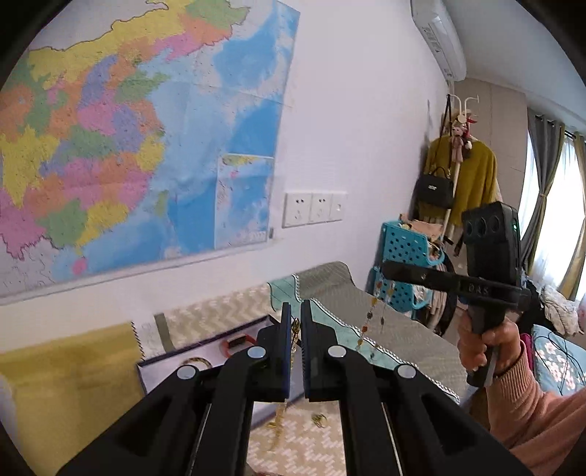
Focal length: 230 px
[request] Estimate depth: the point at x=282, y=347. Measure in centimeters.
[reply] 8
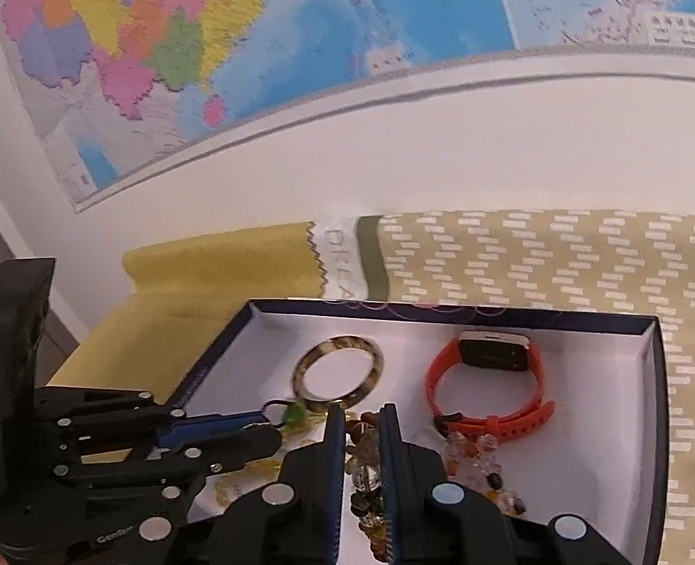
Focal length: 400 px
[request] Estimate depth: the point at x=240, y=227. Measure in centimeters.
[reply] 45
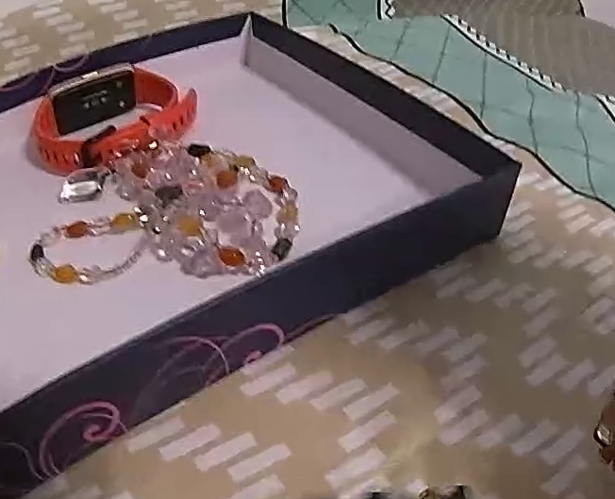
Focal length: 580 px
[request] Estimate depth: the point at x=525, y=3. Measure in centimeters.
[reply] 50
